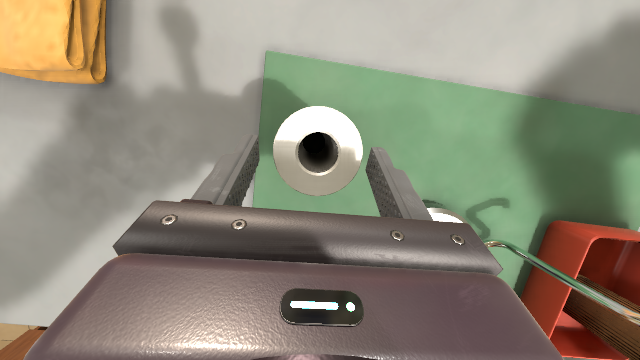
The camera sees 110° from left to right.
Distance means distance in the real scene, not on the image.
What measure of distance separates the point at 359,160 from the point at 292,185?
47 mm

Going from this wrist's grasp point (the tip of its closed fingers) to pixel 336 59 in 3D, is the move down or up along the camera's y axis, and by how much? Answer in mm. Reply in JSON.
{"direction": "up", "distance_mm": 117}

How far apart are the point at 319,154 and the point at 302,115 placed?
108 mm

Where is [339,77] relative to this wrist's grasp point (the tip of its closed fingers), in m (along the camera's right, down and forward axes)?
(0.026, -0.095, 0.091)

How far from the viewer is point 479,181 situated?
0.948 ft

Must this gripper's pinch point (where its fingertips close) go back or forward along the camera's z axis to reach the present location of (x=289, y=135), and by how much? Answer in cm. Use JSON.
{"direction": "back", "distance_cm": 2.0}

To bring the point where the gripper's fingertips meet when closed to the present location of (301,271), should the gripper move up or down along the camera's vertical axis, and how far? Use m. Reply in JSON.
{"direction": "down", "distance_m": 0.043}

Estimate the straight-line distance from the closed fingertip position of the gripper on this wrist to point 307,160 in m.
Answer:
0.032

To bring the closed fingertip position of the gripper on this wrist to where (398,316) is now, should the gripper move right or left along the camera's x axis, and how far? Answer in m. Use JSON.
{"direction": "right", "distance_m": 0.022}

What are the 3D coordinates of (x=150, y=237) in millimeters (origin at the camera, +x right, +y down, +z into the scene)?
(-47, 16, 63)

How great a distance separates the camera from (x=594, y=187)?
0.980ft

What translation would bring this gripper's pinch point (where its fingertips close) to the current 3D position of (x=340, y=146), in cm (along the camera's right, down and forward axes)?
(1.7, -0.2, -1.7)

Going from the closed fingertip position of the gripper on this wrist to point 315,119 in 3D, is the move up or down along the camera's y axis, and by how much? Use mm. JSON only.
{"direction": "up", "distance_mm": 19}

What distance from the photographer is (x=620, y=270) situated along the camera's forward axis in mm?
320

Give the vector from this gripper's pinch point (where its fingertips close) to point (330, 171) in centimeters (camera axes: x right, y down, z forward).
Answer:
(1.1, 1.3, -1.3)

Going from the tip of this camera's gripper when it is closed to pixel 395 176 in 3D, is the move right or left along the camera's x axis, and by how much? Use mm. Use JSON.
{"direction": "right", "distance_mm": 46}

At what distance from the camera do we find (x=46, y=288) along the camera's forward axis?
30.1 centimetres

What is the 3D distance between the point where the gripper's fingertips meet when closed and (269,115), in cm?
12.3

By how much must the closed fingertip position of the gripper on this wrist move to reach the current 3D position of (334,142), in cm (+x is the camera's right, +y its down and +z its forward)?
(1.4, -0.7, -0.5)

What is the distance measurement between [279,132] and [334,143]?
0.134 feet
